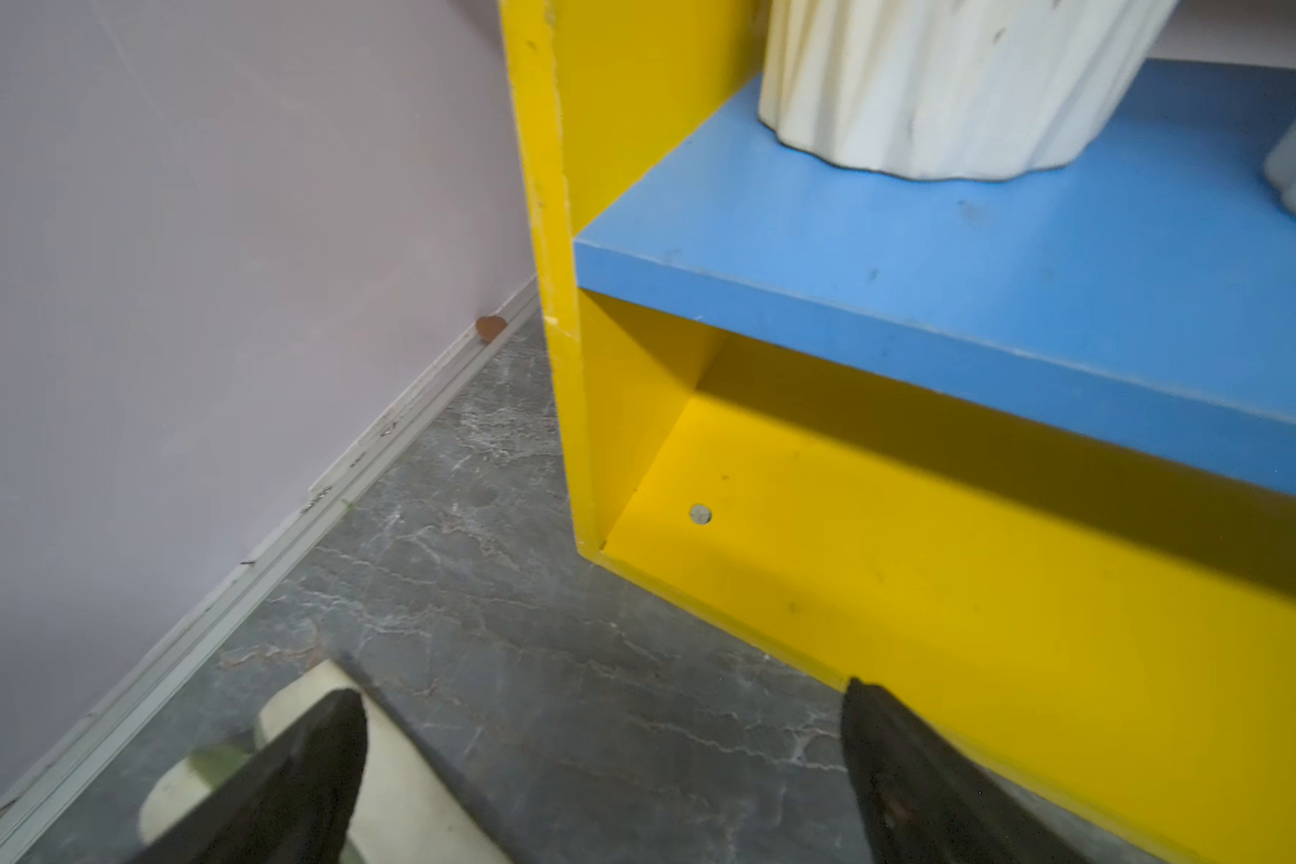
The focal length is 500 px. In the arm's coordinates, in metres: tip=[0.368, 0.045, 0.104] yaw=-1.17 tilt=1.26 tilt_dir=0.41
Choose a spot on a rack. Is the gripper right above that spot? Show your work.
Rack: pixel (954, 613)
Where the gripper would land: (600, 820)
Offset right in the picture ≈ 0.135 m
Offset up in the picture ≈ 0.057 m
Picture right, in the arm's axes = (cos(yaw), sin(yaw)) = (cos(-1.17), sin(-1.17)) = (0.390, -0.921)
Picture up, in the arm's axes = (-sin(yaw), cos(yaw)) = (0.921, 0.390)
Move = offset right · picture right + offset up · picture up = 0.135 · (0.390, -0.921) + 0.057 · (0.921, 0.390) = (0.105, -0.102) m
New position = tip + move = (0.368, 0.045) + (0.105, -0.102) = (0.473, -0.057) m
Length of the move = √(0.105² + (-0.102)²) = 0.146 m
Lined up (within 0.02 m)? 0.146 ≥ 0.02, so no
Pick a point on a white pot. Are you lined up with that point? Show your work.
White pot: pixel (954, 91)
Where the gripper would land: (600, 820)
Offset right in the picture ≈ 0.085 m
Offset up in the picture ≈ 0.102 m
Picture right, in the arm's axes = (cos(yaw), sin(yaw)) = (cos(-1.17), sin(-1.17)) = (0.390, -0.921)
Picture up, in the arm's axes = (-sin(yaw), cos(yaw)) = (0.921, 0.390)
Move = offset right · picture right + offset up · picture up = 0.085 · (0.390, -0.921) + 0.102 · (0.921, 0.390) = (0.127, -0.039) m
New position = tip + move = (0.368, 0.045) + (0.127, -0.039) = (0.495, 0.006) m
Length of the move = √(0.127² + (-0.039)²) = 0.133 m
Lined up (within 0.02 m)? 0.133 ≥ 0.02, so no
